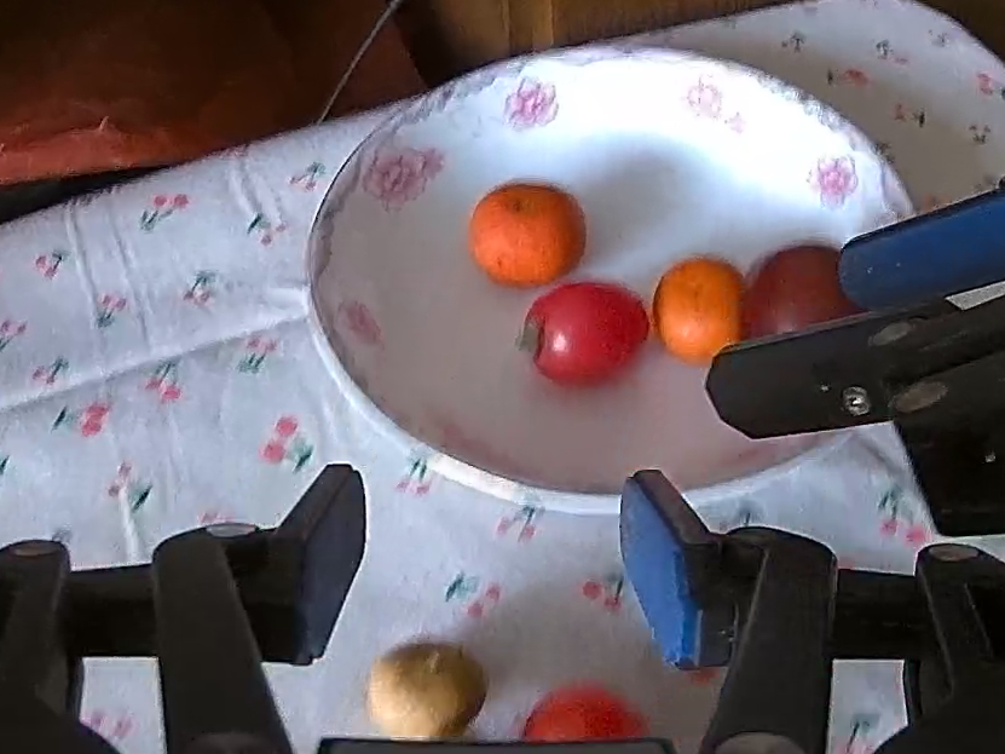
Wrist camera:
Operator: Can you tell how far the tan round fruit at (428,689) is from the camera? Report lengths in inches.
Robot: I'd say 7.1 inches.
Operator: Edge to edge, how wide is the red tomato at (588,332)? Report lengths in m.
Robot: That'd be about 0.034 metres.
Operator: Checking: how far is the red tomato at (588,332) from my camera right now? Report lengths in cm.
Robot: Estimated at 23.9 centimetres.
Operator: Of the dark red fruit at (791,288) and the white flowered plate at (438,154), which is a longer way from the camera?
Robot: It would be the white flowered plate.
